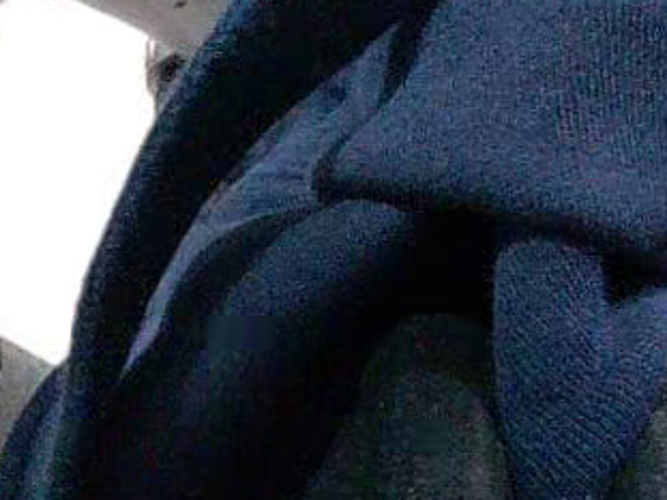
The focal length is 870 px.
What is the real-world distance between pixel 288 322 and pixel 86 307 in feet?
0.077

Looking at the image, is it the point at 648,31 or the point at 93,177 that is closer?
the point at 648,31

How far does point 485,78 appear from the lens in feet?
0.236

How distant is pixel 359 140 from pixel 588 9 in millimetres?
24

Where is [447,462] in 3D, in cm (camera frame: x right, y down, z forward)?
(0.8, 1.5, 6.0)

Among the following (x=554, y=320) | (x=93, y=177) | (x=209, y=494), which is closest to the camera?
(x=554, y=320)

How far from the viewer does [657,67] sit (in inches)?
2.71

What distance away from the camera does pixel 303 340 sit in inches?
3.34

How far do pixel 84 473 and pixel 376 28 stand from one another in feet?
0.189

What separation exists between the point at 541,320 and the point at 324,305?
26mm

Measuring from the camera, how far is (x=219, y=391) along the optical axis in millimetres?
91

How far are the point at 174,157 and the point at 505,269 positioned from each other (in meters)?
0.036

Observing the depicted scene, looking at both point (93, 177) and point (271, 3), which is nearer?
point (271, 3)

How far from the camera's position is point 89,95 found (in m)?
0.980

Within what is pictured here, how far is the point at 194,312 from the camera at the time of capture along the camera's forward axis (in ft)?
0.320

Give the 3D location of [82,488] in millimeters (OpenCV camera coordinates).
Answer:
(-27, 26, 99)

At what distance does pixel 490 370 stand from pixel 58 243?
0.901 m

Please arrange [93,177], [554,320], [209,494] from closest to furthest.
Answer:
[554,320] → [209,494] → [93,177]

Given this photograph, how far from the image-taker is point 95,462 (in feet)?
0.325

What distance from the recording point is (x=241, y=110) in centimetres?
8.4

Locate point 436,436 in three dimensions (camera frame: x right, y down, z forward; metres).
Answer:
(0.007, 0.013, 0.061)

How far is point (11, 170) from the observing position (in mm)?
952

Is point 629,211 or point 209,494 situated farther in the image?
point 209,494
